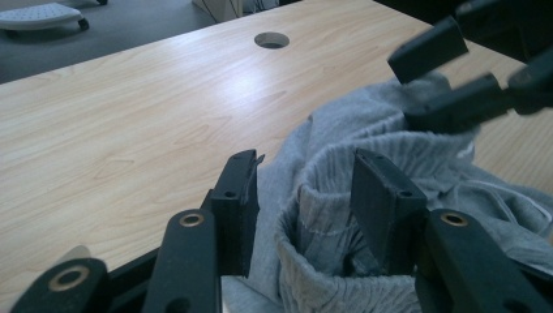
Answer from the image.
- For this image, is the camera closer to the waistband near 326,170 or not, when compared with the surface at 17,164?
= yes
- which one is more distant the surface at 305,29 or the surface at 508,99
= surface at 305,29
- What's the camera depth reading for the surface at 188,206? (in centimeters) A rough figure will do. Digits only.
= 22
